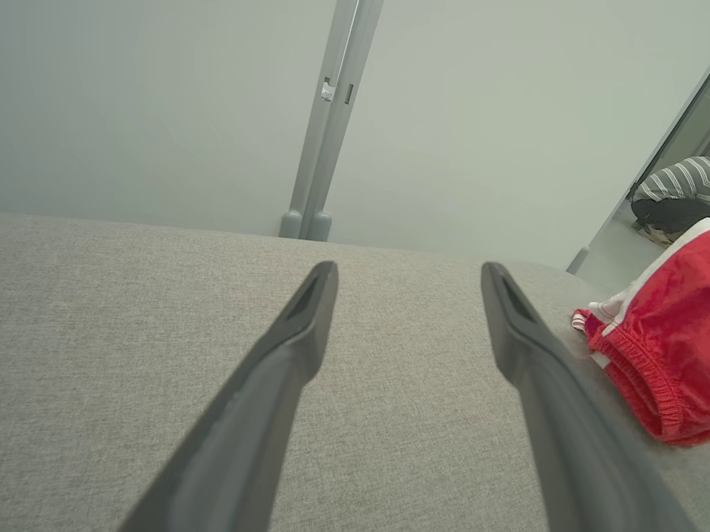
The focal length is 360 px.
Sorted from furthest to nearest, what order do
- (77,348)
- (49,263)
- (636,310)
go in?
(636,310) > (49,263) > (77,348)

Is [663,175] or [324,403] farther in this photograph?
[663,175]

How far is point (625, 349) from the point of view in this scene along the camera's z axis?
0.308 meters

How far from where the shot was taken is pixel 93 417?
195 mm

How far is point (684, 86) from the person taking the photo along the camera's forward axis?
805 millimetres

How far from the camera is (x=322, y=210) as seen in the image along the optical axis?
2.361 ft

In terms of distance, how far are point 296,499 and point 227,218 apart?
1.835 feet

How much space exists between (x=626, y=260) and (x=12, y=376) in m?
2.738

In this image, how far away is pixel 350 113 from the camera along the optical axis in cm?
64.1

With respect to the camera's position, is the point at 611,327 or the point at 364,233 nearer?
the point at 611,327

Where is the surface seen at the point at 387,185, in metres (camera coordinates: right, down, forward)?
(0.071, -0.168, 0.748)

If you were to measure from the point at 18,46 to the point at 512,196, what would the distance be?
92.1 centimetres

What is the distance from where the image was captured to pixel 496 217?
902 mm

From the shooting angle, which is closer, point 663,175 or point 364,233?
point 364,233

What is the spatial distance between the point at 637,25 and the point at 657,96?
222mm

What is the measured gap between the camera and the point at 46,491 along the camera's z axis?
16.5cm

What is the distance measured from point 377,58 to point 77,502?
654mm

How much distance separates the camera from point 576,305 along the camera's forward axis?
47.0 centimetres

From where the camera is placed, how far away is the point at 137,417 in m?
0.201

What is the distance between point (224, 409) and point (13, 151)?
655 millimetres

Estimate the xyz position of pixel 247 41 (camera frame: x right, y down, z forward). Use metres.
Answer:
(-0.155, -0.326, 0.528)

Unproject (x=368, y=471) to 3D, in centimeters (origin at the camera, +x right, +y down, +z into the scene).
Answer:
(0.8, 11.9, 21.1)

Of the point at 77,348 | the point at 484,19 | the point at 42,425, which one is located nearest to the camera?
the point at 42,425
